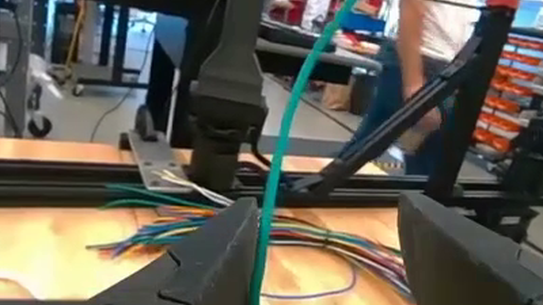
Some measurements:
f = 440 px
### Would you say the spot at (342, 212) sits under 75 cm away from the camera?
yes

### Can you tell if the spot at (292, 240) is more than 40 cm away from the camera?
yes

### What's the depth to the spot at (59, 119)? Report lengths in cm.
261.5 cm

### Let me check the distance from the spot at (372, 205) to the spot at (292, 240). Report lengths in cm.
18.4 cm

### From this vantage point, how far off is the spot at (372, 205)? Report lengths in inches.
24.4 in

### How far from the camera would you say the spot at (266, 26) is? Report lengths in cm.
88.1 cm

